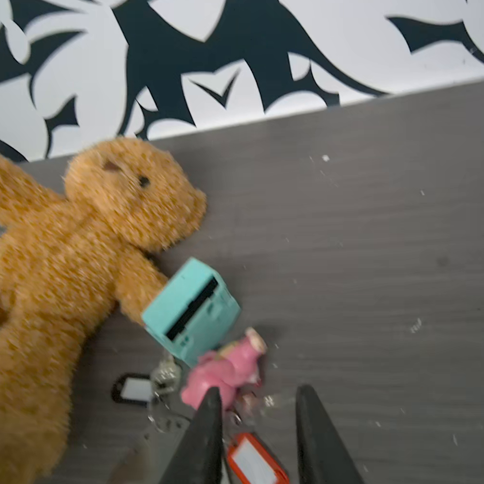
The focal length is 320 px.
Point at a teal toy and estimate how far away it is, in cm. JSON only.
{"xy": [190, 315], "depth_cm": 24.4}
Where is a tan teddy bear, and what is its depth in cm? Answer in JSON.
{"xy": [68, 263], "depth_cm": 28.2}
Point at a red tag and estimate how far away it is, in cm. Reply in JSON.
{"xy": [250, 461], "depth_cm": 21.2}
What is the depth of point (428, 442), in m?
0.198
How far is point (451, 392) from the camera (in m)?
0.211
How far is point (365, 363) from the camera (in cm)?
23.5
